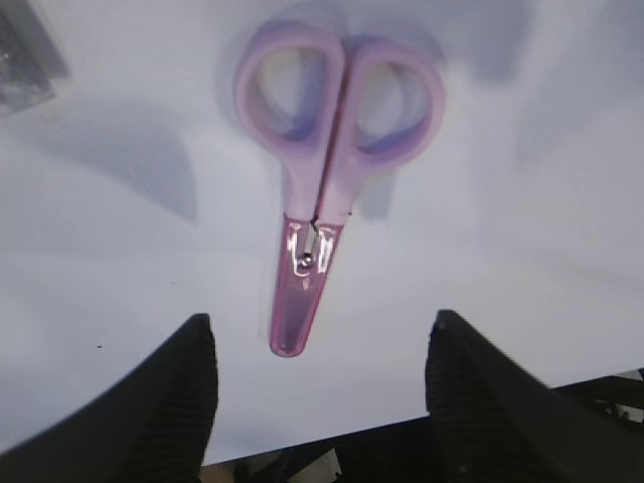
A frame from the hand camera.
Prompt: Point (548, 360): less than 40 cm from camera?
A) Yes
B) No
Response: A)

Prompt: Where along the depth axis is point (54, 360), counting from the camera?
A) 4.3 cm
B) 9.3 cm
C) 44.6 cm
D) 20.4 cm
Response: D)

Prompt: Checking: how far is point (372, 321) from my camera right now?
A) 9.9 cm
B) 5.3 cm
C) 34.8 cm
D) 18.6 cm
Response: D)

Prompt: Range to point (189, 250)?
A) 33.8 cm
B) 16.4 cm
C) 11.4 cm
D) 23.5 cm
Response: B)

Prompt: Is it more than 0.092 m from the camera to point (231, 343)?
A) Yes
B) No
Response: A)

